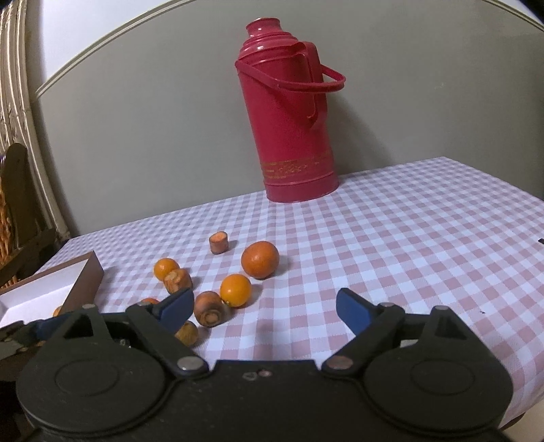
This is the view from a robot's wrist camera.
In this picture, how far from the camera is the point at x=479, y=190? Report lengths in m. Just the number. 0.320
Which of the point at x=273, y=52 and the point at x=364, y=97 is the camera farther from? point at x=364, y=97
In this image, is the point at x=304, y=49 over 0.15 metres away from the camera? Reply YES or NO. YES.
Which is closest to the camera between the point at x=367, y=47 and the point at x=409, y=219? point at x=409, y=219
